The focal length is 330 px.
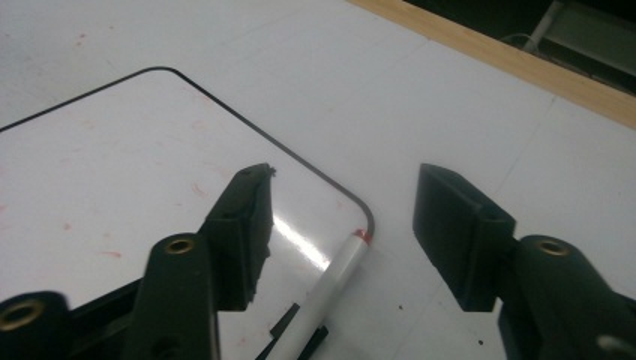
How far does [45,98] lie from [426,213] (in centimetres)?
25.5

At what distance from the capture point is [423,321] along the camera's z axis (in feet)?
0.48

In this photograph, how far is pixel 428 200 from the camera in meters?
0.10

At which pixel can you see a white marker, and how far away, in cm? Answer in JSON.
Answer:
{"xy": [338, 288], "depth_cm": 15.1}

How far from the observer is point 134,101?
218mm

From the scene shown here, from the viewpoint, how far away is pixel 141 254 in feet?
0.50

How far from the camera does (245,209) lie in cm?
7.7

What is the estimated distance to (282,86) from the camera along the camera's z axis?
9.69 inches

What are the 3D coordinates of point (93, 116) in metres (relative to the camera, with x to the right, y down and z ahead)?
(-0.142, -0.040, 0.206)

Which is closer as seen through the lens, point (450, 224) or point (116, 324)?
point (116, 324)

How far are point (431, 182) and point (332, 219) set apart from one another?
0.09 metres

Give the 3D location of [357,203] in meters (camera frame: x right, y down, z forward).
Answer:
(0.022, 0.013, 0.180)

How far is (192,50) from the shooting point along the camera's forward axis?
267 mm

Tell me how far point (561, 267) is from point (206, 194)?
0.512ft

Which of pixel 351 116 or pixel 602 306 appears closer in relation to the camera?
pixel 602 306

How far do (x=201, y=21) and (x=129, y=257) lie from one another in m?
0.23

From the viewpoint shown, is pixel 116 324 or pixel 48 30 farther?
pixel 48 30

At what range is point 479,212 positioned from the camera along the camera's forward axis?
0.07 metres
